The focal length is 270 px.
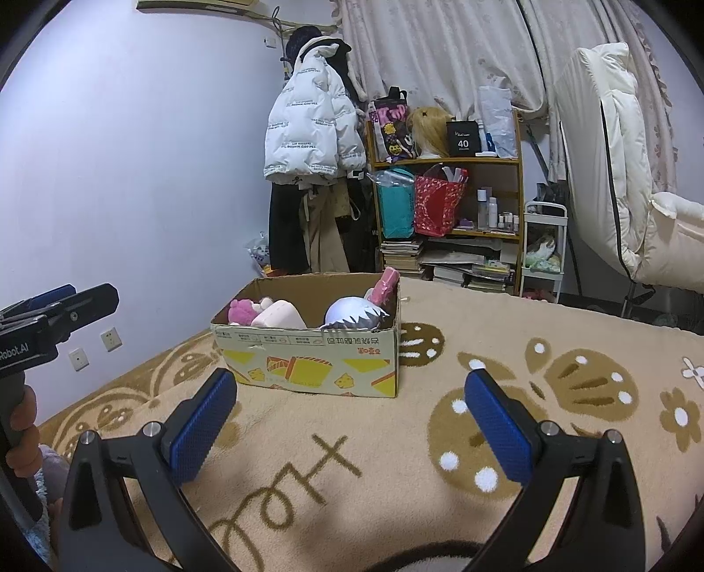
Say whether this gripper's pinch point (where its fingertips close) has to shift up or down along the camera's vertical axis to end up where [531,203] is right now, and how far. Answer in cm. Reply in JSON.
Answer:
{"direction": "up", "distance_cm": 38.3}

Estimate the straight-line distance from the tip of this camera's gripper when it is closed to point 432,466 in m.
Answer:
0.186

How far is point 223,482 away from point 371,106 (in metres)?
1.332

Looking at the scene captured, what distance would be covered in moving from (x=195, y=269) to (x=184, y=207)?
29.9 centimetres

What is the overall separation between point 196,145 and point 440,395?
4.544 ft

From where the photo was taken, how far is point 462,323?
450mm

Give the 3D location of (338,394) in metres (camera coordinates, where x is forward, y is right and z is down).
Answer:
(0.335, -0.017, 0.133)

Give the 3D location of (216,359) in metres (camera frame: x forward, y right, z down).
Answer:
(0.445, -0.247, 0.124)

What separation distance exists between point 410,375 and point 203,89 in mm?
1523

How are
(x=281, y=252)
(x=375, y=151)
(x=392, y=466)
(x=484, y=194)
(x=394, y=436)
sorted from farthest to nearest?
1. (x=281, y=252)
2. (x=375, y=151)
3. (x=484, y=194)
4. (x=394, y=436)
5. (x=392, y=466)

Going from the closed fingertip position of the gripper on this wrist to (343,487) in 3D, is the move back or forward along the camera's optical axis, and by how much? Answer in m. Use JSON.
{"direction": "forward", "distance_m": 0.086}

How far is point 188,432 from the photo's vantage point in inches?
2.55

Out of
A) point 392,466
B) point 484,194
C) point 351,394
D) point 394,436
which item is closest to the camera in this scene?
point 392,466

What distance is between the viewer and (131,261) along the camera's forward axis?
0.887 metres

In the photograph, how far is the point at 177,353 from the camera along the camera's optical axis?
1.522ft

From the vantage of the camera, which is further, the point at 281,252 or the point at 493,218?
the point at 281,252

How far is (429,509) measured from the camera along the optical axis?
0.180 meters

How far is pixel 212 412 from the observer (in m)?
0.081

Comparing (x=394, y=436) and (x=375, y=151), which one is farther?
(x=375, y=151)

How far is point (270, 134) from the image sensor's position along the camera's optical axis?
93.2 cm

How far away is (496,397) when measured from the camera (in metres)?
0.082

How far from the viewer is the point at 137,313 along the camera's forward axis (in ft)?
3.058

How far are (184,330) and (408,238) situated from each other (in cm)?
117.7

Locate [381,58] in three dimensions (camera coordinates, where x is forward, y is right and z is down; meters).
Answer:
(1.051, 0.162, -1.251)

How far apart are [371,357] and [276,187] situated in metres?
1.136

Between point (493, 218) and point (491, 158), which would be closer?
point (491, 158)

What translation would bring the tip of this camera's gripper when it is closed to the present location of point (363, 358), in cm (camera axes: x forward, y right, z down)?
(16.9, 1.3, 3.9)
